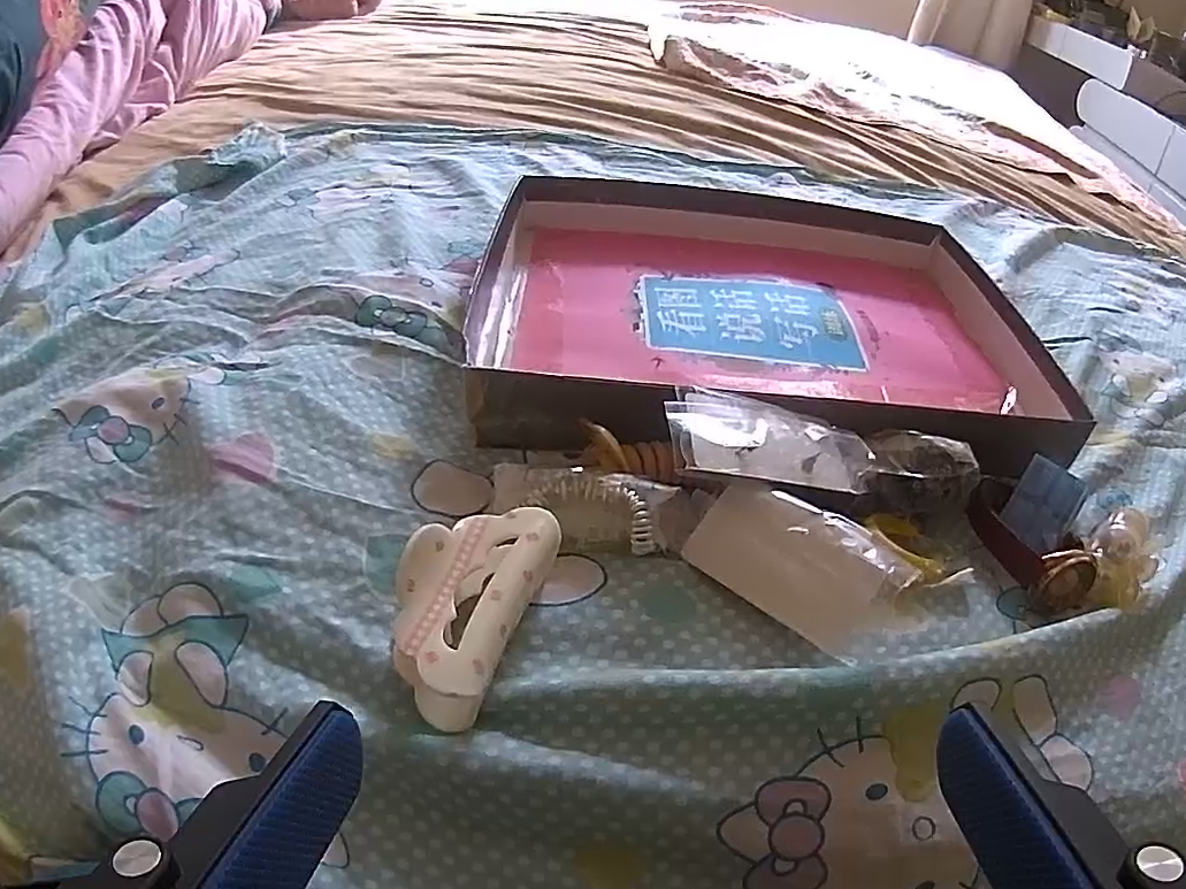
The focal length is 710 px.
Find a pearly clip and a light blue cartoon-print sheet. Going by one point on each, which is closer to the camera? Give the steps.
Pearly clip: at (489, 561), depth ≈ 21.8 cm
Light blue cartoon-print sheet: at (688, 858), depth ≈ 19.7 cm
Compare the depths: 19.7 < 21.8
Answer: light blue cartoon-print sheet
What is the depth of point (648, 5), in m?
1.279
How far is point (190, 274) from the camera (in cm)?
38.1
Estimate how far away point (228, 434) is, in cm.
26.6
